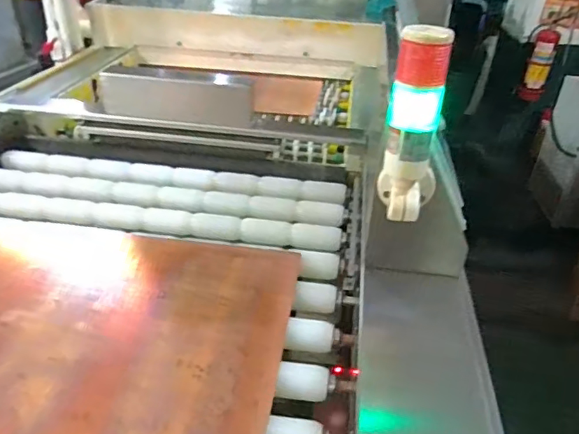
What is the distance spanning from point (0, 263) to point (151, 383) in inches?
13.61

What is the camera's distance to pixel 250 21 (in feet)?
5.242

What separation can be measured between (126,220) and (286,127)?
542 mm

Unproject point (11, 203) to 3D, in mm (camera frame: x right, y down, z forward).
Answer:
(-508, -22, 946)

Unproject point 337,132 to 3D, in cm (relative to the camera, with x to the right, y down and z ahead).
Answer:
(12.4, -21.4, 128.1)

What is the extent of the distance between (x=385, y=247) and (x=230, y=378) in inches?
11.01

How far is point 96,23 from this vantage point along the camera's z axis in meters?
1.649

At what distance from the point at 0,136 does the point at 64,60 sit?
0.514 meters

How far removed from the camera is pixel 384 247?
0.710 m

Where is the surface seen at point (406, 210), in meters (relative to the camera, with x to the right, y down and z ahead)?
(0.136, -0.007, 0.575)

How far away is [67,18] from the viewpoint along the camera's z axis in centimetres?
155.8

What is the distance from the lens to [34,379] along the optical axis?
59.6cm

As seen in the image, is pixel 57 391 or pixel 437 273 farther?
pixel 437 273

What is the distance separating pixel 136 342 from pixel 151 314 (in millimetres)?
54

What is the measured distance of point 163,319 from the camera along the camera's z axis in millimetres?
682

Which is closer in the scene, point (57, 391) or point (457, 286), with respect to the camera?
point (57, 391)

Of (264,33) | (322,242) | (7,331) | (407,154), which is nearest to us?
(407,154)

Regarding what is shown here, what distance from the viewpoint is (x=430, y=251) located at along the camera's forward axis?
686 millimetres

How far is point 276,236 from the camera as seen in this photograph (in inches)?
34.96

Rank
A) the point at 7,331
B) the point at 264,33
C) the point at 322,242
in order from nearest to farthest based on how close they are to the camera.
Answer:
the point at 7,331
the point at 322,242
the point at 264,33

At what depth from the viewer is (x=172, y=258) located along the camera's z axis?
0.795 meters

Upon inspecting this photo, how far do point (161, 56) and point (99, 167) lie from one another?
74.6cm

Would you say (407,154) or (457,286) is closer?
(407,154)
